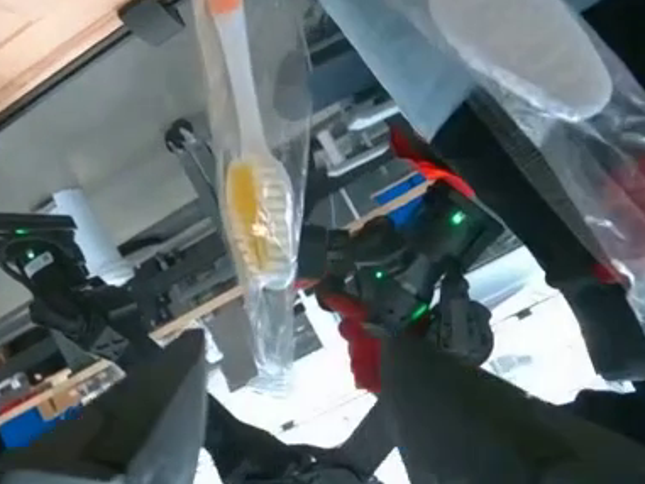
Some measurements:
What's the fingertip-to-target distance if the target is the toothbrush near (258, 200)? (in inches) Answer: It measures 1.2in.
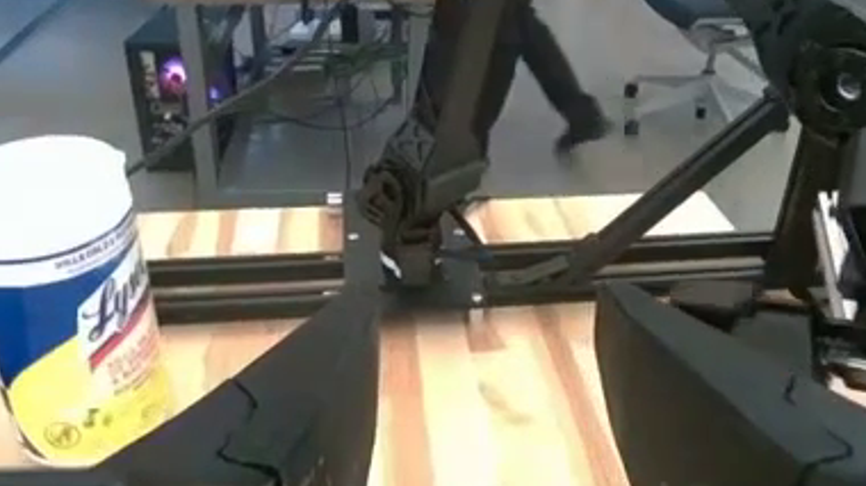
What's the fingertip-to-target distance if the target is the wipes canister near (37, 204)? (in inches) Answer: It measures 15.7in.
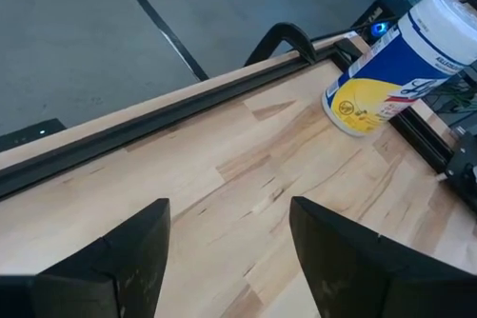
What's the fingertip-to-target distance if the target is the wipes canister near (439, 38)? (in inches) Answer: It measures 16.7in.
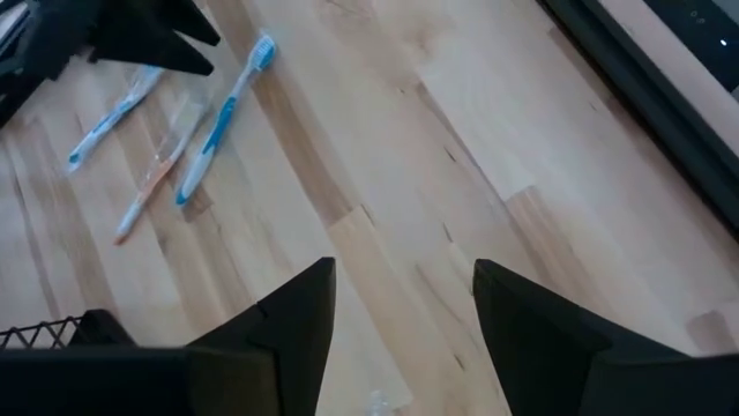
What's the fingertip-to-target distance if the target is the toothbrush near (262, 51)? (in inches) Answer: It measures 11.8in.
